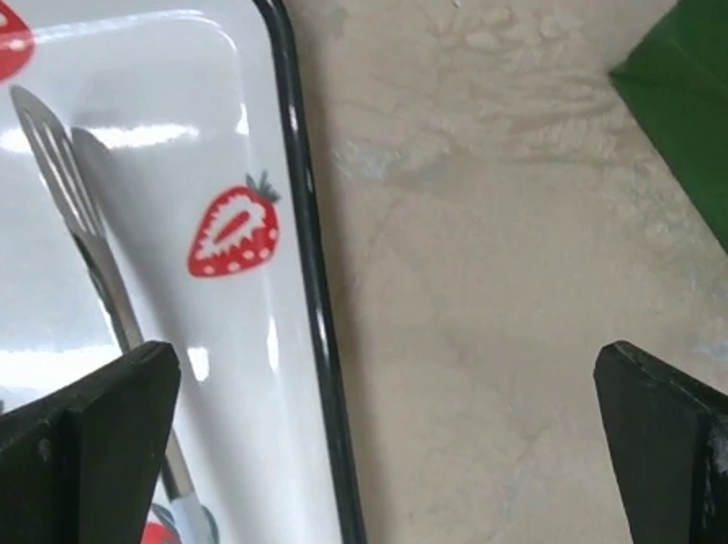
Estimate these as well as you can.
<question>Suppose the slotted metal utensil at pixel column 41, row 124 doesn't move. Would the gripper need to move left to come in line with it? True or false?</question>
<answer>True</answer>
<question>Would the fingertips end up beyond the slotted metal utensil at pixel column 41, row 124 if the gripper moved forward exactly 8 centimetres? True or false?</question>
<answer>False</answer>
